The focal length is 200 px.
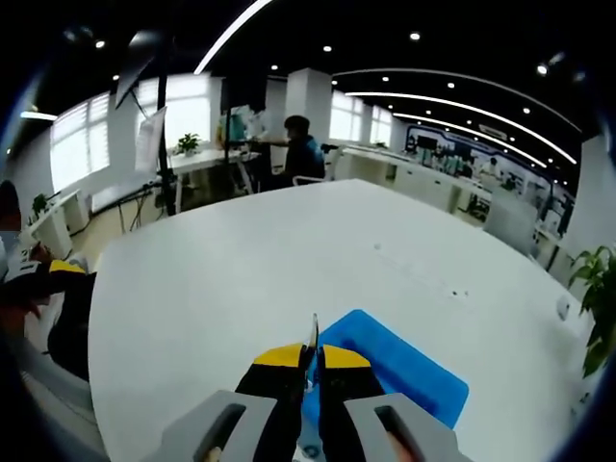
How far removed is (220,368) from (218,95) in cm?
464.2

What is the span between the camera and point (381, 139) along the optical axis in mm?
5150

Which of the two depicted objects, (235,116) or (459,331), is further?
(235,116)

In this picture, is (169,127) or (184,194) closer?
(184,194)

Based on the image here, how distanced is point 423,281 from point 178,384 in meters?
0.425

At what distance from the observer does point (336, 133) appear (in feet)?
15.401

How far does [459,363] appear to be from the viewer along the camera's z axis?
191 millimetres

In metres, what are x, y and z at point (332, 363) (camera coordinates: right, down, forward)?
(0.010, 0.053, 0.081)

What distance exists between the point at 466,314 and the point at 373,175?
3269 mm

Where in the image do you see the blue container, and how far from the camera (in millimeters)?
(404, 371), 174 millimeters

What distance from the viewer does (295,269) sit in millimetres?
357

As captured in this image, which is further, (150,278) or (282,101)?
(282,101)

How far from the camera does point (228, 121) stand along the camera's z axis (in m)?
1.255

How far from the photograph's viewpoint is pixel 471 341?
22.0 centimetres

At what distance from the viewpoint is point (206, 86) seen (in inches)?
107.91

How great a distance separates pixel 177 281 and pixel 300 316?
223mm

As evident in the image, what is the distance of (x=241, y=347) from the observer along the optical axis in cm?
21.6

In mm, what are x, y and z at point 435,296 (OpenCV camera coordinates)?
(225, 93, 310)

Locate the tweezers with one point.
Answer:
(314,336)
